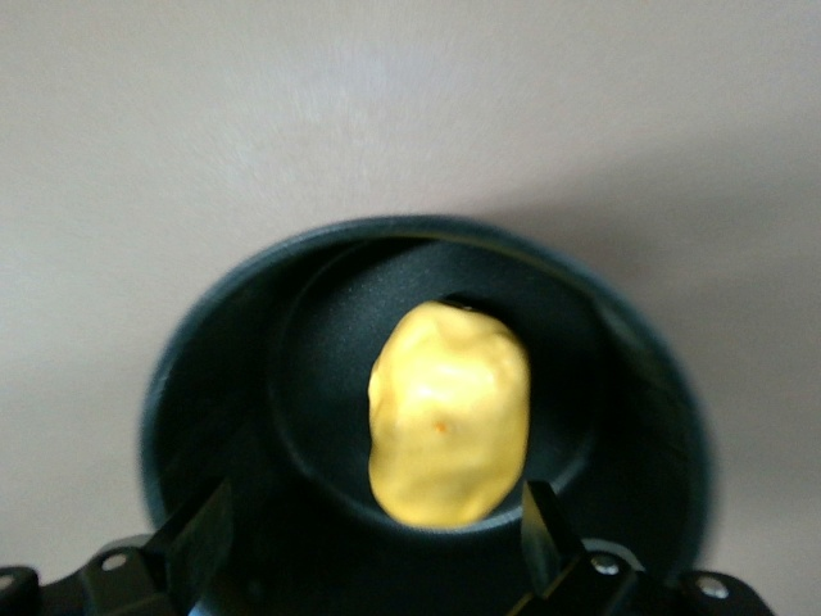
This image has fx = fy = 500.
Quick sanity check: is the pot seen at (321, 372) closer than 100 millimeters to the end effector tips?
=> yes
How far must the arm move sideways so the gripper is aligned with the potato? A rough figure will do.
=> right 24 millimeters
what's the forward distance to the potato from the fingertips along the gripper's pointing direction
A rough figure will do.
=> 21 millimeters
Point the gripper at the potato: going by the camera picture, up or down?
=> up
